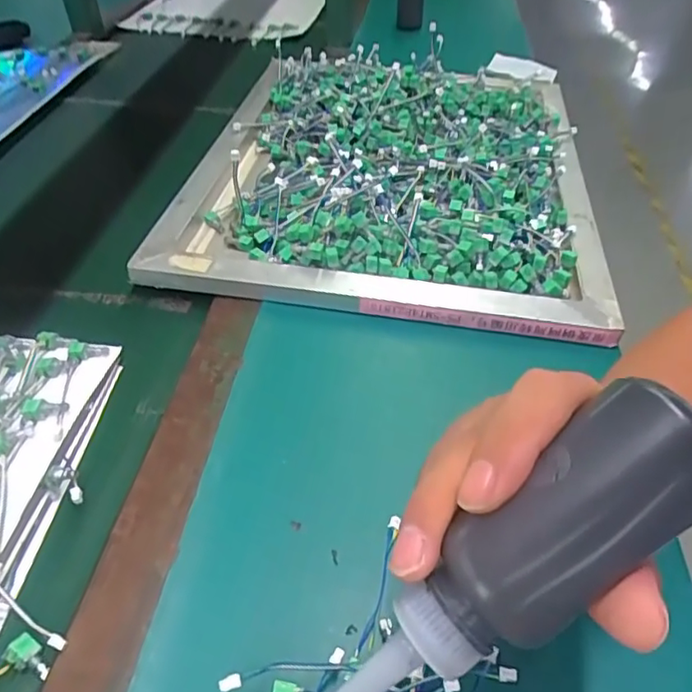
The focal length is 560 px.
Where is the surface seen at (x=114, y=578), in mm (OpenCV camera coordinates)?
(-134, 134, 325)

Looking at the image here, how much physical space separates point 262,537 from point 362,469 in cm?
8.1

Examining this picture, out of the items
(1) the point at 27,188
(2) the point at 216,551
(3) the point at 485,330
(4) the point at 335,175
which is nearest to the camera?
(2) the point at 216,551

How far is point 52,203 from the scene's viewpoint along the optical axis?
28.12 inches

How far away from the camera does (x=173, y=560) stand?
1.089ft

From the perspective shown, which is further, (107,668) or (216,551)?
(216,551)

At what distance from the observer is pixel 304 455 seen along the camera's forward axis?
0.386 m

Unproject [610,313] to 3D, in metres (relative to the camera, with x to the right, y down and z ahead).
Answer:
(0.216, -0.027, 0.460)

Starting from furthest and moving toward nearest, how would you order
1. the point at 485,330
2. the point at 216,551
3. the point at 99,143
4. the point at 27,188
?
the point at 99,143 > the point at 27,188 > the point at 485,330 > the point at 216,551

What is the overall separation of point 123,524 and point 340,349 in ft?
0.685

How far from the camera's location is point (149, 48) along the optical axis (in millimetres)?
1129

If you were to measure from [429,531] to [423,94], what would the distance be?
28.91 inches

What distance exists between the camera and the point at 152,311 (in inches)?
20.34

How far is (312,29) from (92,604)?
3.888 ft

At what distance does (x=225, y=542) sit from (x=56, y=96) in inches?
32.59

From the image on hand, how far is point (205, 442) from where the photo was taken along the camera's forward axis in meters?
0.390

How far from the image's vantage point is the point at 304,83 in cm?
81.8

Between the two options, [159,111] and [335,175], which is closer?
[335,175]

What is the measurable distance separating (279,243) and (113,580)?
1.037 ft

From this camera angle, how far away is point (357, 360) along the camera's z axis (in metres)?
0.461

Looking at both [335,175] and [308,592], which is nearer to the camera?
[308,592]

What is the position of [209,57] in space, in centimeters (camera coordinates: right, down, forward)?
(-26.7, -56.4, 109.8)

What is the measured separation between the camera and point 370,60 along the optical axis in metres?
0.846
